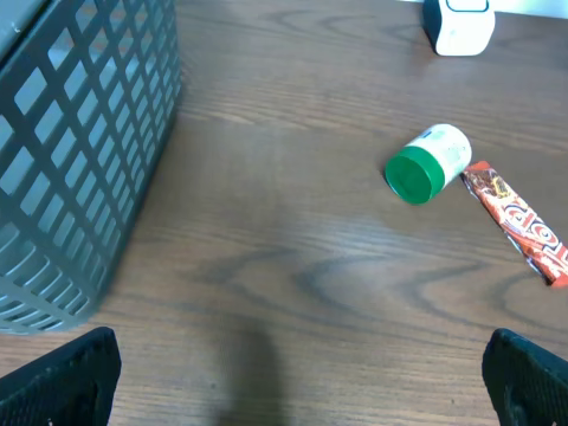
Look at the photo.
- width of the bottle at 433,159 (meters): 0.062
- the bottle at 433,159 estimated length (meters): 0.100
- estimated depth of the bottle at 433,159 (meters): 0.420
